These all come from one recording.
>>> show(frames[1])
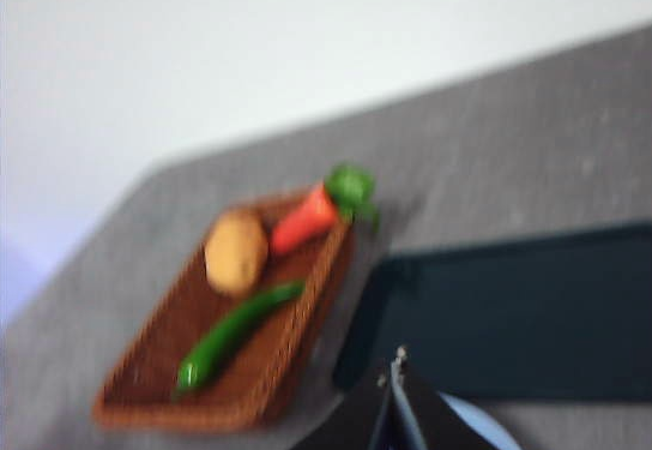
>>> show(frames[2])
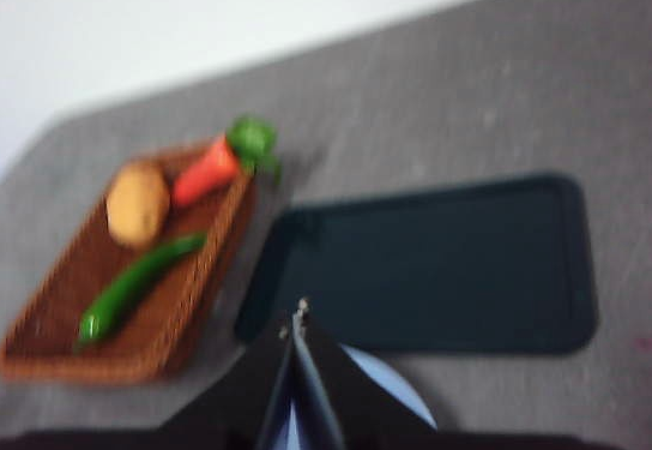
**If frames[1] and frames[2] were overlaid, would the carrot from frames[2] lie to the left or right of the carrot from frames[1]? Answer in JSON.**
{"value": "left"}

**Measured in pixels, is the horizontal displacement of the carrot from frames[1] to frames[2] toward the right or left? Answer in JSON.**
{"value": "left"}

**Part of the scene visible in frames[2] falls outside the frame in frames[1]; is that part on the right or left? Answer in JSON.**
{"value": "right"}

